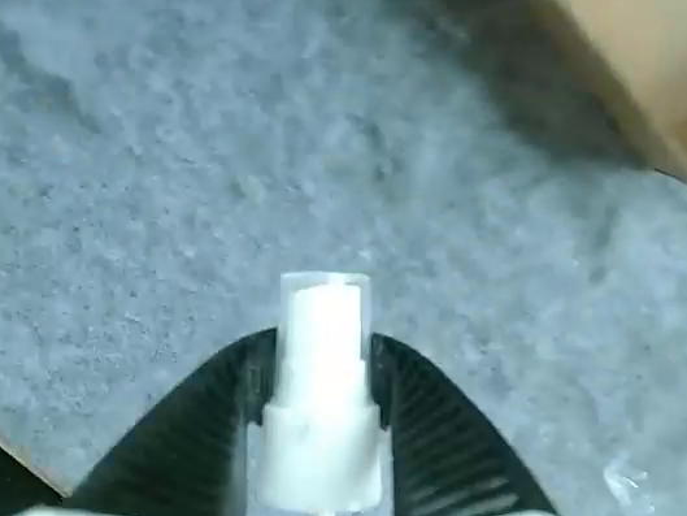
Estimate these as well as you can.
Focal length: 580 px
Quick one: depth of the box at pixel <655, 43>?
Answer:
about 178 mm
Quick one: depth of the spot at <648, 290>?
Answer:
about 197 mm
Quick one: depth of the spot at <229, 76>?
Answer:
about 183 mm
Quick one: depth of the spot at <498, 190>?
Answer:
about 190 mm
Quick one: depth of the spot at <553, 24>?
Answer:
about 163 mm
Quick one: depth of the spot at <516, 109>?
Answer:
about 184 mm
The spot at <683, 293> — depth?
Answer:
about 197 mm
